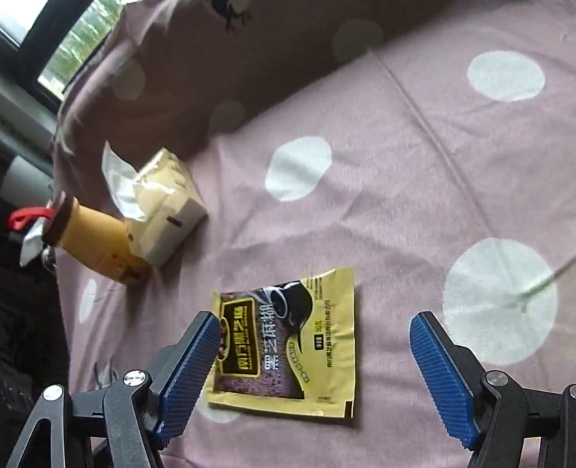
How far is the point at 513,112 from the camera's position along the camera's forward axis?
0.556 ft

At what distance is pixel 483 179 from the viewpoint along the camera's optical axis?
16.8 cm

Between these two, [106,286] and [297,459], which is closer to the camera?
[297,459]

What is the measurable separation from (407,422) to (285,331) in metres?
0.094

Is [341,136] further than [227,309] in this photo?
Yes

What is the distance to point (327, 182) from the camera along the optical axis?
0.794 feet

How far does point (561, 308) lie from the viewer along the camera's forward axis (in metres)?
0.111

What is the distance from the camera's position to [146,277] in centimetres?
34.2

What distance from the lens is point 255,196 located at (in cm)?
28.1

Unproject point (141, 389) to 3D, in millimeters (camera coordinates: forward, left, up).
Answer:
(69, 40, -41)

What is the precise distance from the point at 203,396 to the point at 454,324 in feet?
0.639

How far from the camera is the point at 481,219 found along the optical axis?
0.159m

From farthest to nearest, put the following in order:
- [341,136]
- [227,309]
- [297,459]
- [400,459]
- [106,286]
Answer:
[106,286] > [341,136] > [227,309] > [297,459] > [400,459]

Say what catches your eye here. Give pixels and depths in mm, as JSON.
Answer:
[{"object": "yellow bear bottle", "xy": [101, 246], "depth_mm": 303}, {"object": "tissue pack", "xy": [166, 201], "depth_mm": 290}, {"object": "gold-and-black sachet", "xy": [288, 342], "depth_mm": 190}]

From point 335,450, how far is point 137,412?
0.447 feet

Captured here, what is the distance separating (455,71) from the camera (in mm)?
216

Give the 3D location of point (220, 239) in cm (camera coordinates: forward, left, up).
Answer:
(28.5, 6.3, -0.5)

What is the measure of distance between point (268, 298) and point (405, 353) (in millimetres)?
96
